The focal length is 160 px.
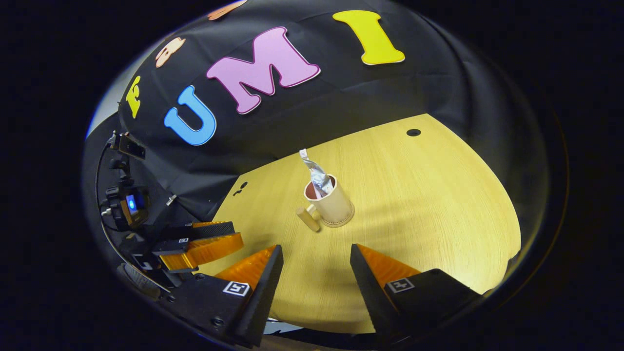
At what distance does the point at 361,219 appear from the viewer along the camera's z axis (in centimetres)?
31.8

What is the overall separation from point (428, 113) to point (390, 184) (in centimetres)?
45.2

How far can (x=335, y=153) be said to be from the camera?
0.573 meters

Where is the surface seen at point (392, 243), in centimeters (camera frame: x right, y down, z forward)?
(14.7, 13.3, 24.0)

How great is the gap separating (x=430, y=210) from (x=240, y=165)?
88.9cm

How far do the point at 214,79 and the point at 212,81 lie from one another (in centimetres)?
1.1

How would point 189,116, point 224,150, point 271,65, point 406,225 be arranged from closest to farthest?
1. point 406,225
2. point 271,65
3. point 189,116
4. point 224,150

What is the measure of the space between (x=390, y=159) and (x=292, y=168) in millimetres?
394

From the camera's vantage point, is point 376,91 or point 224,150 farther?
point 224,150

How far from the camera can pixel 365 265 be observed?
99 mm

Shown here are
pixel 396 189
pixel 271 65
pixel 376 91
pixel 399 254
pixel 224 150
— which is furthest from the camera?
pixel 224 150

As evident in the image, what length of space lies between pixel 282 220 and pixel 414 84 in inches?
28.06

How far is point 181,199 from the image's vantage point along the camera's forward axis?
85.8cm

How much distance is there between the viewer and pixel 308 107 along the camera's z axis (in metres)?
0.529

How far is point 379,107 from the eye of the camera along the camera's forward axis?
0.498m

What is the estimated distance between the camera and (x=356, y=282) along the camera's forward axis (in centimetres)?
21.4

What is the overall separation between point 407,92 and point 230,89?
66.9 centimetres

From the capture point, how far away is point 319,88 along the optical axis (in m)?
0.461

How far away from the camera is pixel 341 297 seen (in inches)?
7.92

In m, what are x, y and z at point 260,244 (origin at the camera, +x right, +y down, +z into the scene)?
(-0.156, 0.219, 0.409)

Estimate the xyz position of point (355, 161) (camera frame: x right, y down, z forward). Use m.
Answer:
(0.135, -0.066, 0.481)

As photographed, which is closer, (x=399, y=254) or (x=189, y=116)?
(x=399, y=254)

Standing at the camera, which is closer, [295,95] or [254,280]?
[254,280]
